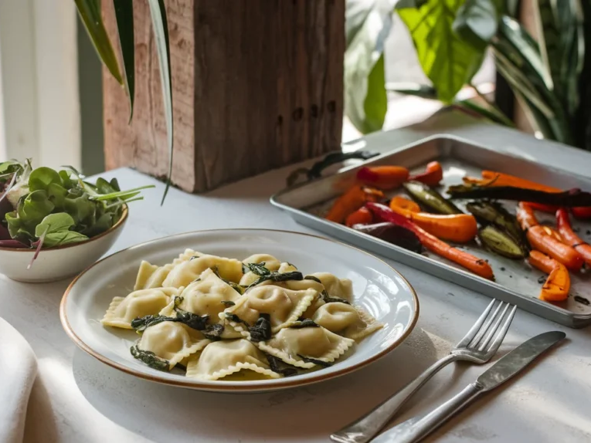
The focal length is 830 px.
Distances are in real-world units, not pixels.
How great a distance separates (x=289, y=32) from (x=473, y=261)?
1.77ft

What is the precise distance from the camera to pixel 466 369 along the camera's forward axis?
0.89 metres

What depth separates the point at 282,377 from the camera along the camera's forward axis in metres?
0.81

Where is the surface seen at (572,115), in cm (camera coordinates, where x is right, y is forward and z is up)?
(71, 214, 27)

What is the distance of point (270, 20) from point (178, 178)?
12.0 inches

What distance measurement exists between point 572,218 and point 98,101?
1050 mm

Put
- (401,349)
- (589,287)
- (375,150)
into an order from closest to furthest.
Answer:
(401,349)
(589,287)
(375,150)

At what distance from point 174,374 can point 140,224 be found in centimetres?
47

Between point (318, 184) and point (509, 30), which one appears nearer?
point (318, 184)

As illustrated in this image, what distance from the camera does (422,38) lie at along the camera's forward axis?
1875 mm

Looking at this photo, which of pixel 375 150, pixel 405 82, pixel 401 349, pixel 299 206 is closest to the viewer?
pixel 401 349

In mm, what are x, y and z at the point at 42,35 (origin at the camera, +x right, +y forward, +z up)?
(-520, 1697, 384)

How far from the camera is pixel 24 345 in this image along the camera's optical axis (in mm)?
822

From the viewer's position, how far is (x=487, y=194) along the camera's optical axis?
52.6 inches

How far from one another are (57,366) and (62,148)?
3.34 ft

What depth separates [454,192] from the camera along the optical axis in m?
1.36

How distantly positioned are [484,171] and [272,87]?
1.30 ft

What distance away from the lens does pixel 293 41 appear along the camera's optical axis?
1.42 metres

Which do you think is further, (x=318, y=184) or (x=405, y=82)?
(x=405, y=82)

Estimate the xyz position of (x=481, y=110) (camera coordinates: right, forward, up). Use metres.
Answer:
(0.48, 2.15, 0.29)

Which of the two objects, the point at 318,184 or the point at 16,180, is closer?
the point at 16,180

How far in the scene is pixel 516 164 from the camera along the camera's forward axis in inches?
58.4

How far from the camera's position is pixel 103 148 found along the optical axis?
188cm
